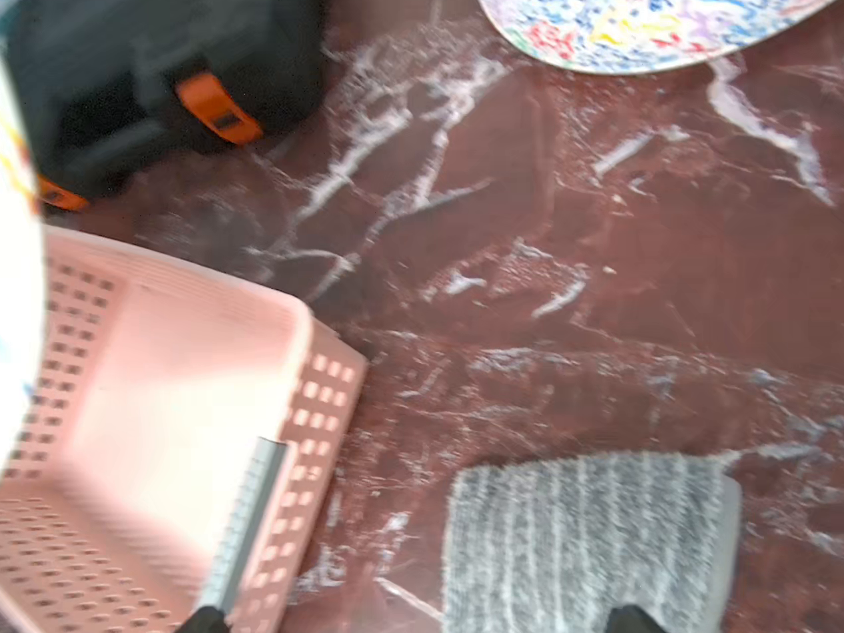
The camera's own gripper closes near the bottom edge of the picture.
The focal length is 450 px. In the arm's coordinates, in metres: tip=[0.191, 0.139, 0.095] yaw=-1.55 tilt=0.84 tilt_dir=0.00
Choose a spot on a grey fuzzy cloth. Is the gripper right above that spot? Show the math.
Grey fuzzy cloth: at (569, 538)
Going straight down, the gripper lands at: (411, 594)
Gap right in the picture: about 0.066 m
Gap up in the picture: about 0.023 m
Picture right, in the arm's axes = (cos(yaw), sin(yaw)) = (cos(-1.55), sin(-1.55)) = (0.021, -1.000)
Picture up, in the arm's axes = (-sin(yaw), cos(yaw)) = (1.000, 0.021)
Move = gap right * picture right + gap up * picture up = 0.066 * (0.021, -1.000) + 0.023 * (1.000, 0.021) = (0.024, -0.066) m
New position = tip + move = (0.191, 0.139) + (0.024, -0.066) = (0.215, 0.073) m
Distance to move = sqrt(0.024^2 + (-0.066)^2) = 0.070 m
Lined up (within 0.02 m)? 0.070 >= 0.02, so no
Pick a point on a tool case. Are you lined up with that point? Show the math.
Tool case: at (148, 66)
Going straight down, the gripper lands at: (411, 594)
Gap right in the picture: about -0.161 m
Gap up in the picture: about 0.268 m
Picture right, in the arm's axes = (cos(yaw), sin(yaw)) = (cos(-1.55), sin(-1.55)) = (0.021, -1.000)
Picture up, in the arm's axes = (-sin(yaw), cos(yaw)) = (1.000, 0.021)
Move = gap right * picture right + gap up * picture up = -0.161 * (0.021, -1.000) + 0.268 * (1.000, 0.021) = (0.265, 0.167) m
New position = tip + move = (0.191, 0.139) + (0.265, 0.167) = (0.456, 0.306) m
Distance to move = sqrt(0.265^2 + 0.167^2) = 0.313 m
Lined up (within 0.02 m)? 0.313 >= 0.02, so no
